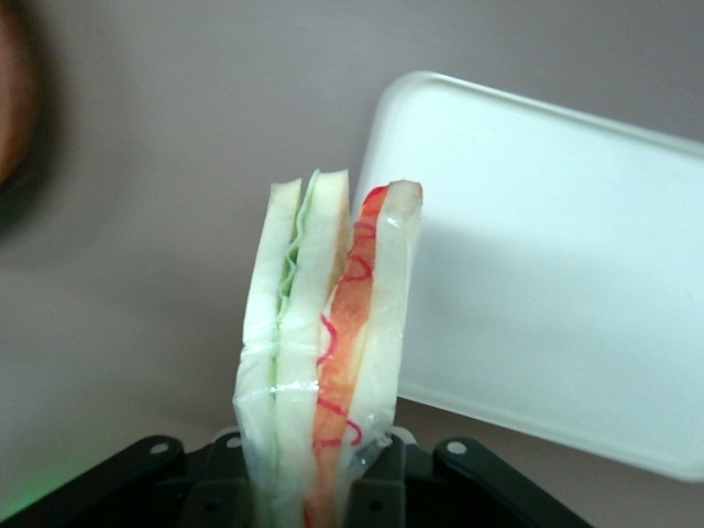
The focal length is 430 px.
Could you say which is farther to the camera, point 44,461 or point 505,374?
point 44,461

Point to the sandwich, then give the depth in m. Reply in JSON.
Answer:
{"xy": [326, 351], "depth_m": 0.108}

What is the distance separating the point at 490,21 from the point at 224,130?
8.49 inches

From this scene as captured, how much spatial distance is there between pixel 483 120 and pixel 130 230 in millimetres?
312

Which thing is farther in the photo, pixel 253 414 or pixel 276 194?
pixel 276 194

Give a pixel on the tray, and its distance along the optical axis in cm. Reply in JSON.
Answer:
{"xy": [551, 275], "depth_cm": 34.8}

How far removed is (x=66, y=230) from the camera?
383 mm

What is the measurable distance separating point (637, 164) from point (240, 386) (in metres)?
0.337

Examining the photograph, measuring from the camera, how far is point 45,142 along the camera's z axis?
360 mm

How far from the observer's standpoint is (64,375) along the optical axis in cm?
43.2

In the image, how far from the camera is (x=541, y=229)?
1.111ft

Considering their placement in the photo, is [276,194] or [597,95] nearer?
[276,194]

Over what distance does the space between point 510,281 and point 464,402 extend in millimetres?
121

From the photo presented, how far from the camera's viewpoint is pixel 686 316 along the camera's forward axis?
346mm

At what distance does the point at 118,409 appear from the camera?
43.8 centimetres

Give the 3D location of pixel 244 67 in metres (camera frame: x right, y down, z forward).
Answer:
(-0.085, -0.156, 0.329)

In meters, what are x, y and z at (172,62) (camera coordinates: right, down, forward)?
(-0.143, -0.163, 0.332)

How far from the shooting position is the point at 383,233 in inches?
4.97

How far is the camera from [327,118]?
33.3cm
